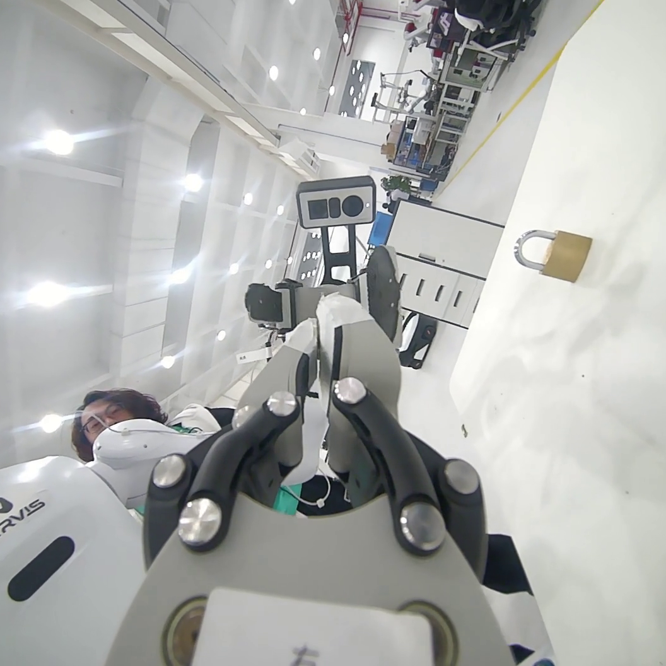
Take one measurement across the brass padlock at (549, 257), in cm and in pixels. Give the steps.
True span: about 4.3 cm
Edge pixels: (545, 275), (556, 231)
Apparent span = sqrt((556 - 545)^2 + (275 - 231)^2) = 45 px
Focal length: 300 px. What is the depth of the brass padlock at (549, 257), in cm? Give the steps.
Depth = focal length * true span / apparent span = 300 * 4.3 / 45 = 28.7 cm
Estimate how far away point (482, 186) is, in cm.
336.9
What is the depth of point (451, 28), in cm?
337.8
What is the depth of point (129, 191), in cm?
329.1
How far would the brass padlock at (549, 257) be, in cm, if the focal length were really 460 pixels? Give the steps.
Depth = focal length * true span / apparent span = 460 * 4.3 / 45 = 44.0 cm
